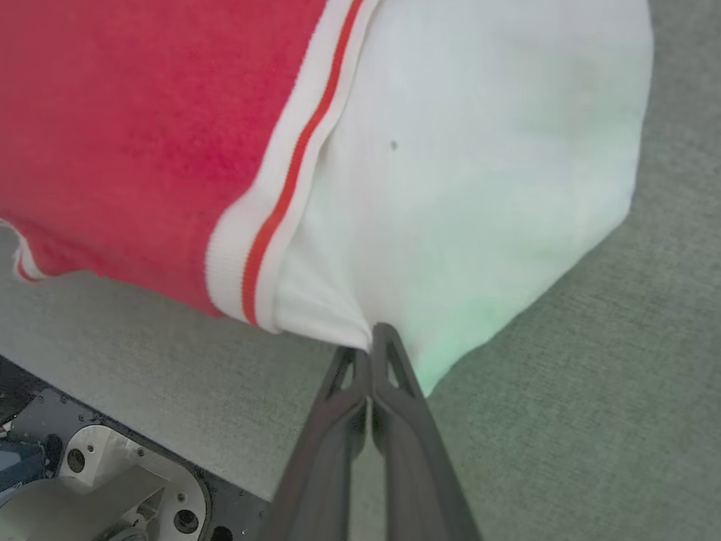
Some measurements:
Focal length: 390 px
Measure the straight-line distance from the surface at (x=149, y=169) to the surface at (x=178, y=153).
Close to 11 millimeters.
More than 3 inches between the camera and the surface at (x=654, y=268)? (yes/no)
Yes
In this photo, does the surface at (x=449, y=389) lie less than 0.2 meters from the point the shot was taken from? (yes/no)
Yes
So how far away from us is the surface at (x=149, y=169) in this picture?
That's 126 millimeters.
